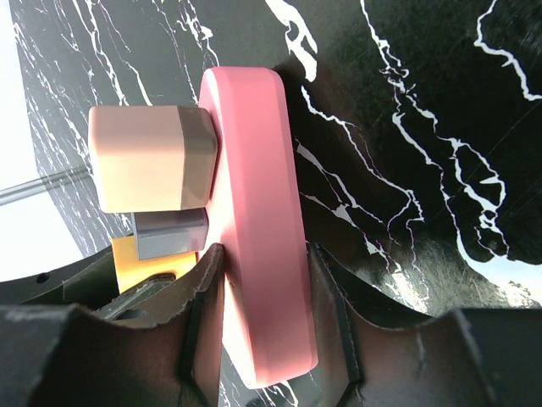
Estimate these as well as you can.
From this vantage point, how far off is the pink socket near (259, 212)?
About 12.6 centimeters.
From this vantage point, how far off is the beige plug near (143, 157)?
About 11.8 centimeters.
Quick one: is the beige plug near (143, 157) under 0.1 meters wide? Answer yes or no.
Yes.
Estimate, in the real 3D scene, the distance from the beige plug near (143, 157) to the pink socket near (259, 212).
About 4.6 centimeters.
